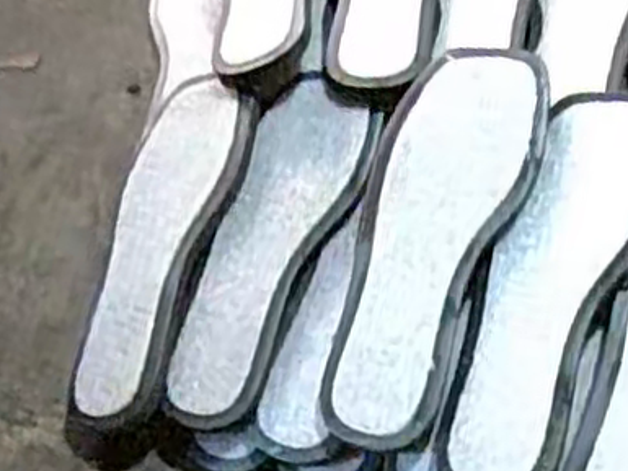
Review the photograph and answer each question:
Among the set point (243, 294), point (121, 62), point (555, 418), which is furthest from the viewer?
point (121, 62)

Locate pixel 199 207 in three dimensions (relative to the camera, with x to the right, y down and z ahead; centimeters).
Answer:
(-6.8, -1.6, 64.0)

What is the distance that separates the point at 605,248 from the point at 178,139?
269mm

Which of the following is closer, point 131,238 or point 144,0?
point 131,238

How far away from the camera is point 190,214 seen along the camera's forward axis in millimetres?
639

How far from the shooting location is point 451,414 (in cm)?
56.4

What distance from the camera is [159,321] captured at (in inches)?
23.98

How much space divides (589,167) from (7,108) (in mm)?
415

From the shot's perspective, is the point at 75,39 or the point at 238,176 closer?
the point at 238,176

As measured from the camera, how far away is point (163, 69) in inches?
30.25

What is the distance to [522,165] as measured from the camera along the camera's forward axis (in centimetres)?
59.2

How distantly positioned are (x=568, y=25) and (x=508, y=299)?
0.207m

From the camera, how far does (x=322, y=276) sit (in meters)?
0.614

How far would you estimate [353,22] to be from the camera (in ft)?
2.241

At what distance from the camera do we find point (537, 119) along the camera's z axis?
606mm

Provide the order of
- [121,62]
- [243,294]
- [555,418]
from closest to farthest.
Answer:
[555,418]
[243,294]
[121,62]

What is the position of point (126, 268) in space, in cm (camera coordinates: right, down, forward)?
(-11.1, 1.9, 63.7)

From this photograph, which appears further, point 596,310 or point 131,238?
point 131,238

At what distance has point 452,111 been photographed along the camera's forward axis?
0.615 metres

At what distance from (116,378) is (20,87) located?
0.281m

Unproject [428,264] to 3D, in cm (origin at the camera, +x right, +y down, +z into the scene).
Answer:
(6.2, 1.6, 57.9)

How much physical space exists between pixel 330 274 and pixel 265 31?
16.6 centimetres

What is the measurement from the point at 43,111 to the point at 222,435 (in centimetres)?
30.1
